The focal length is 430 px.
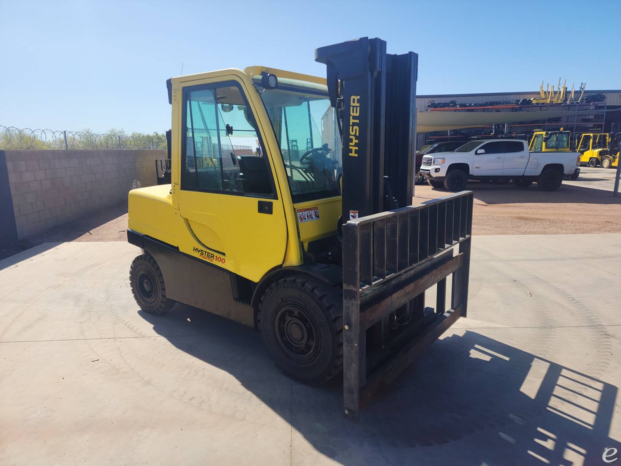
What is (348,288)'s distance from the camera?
107 inches

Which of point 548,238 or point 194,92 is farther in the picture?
point 548,238

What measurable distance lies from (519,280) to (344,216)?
156 inches

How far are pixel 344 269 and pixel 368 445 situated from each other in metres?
1.18

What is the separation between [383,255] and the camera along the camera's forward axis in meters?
2.92

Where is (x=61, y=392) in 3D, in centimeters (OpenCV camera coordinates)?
(-202, 130, 346)

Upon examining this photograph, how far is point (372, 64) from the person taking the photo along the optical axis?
313 centimetres

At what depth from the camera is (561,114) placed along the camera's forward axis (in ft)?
82.0

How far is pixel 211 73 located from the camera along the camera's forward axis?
11.6 ft

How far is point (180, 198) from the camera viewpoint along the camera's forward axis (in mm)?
4102

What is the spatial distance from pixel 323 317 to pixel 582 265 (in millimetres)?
5749

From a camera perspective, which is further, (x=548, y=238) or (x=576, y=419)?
(x=548, y=238)

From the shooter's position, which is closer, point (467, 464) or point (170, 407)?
point (467, 464)

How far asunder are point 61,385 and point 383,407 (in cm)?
266

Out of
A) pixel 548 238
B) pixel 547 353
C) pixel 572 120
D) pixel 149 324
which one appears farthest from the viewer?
pixel 572 120

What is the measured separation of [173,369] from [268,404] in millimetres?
1076

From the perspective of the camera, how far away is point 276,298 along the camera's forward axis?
339 centimetres

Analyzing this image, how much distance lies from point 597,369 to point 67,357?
4.84 meters

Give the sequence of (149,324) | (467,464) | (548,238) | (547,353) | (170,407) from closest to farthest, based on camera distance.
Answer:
(467,464), (170,407), (547,353), (149,324), (548,238)

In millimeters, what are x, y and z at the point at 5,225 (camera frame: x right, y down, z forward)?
(-6021, -141, 8422)

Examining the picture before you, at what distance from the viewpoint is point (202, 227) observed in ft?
13.1

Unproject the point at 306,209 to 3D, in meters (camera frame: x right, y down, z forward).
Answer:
(-0.03, -0.18, 3.35)

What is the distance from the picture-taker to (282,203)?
10.6 ft
